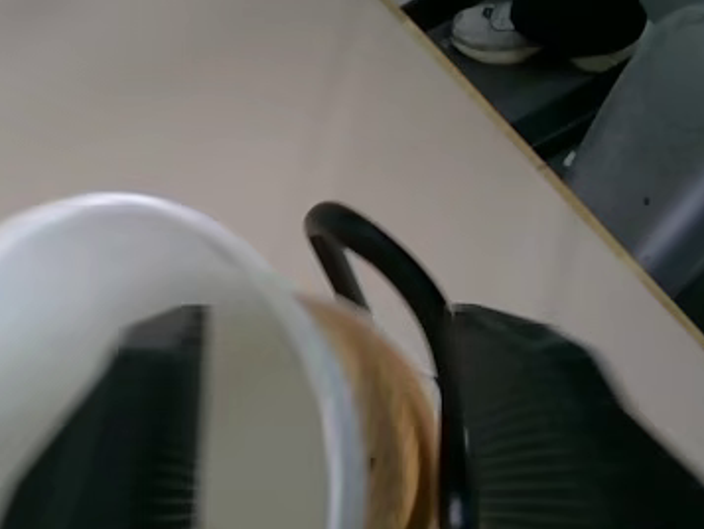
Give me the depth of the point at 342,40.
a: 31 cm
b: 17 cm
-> a
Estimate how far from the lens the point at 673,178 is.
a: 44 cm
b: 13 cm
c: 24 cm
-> a
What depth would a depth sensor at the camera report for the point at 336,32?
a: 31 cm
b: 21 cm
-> a
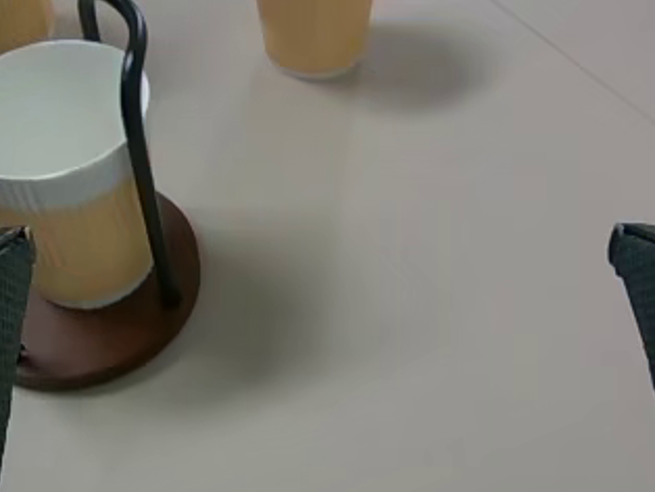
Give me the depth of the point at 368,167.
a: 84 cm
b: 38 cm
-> b
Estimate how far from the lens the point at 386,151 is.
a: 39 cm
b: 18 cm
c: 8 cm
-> a
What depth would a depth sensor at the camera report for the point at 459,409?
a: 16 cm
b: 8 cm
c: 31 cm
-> c
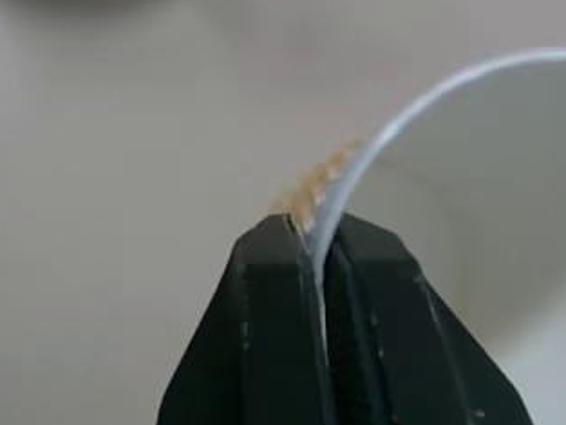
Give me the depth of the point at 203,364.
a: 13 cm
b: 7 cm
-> b
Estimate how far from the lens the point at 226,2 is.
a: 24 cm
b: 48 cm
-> a
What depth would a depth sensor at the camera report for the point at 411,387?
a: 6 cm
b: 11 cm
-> a
